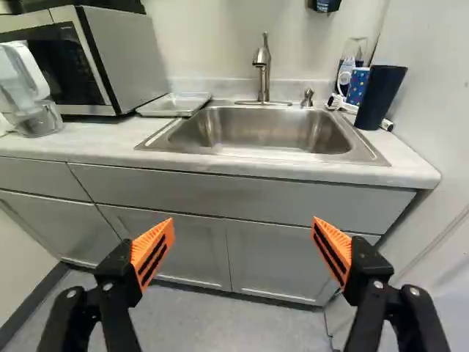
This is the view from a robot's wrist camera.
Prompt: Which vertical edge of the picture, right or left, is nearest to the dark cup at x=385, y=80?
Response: Right.

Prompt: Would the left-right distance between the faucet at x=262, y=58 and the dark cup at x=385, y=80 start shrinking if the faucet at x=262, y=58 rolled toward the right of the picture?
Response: Yes.

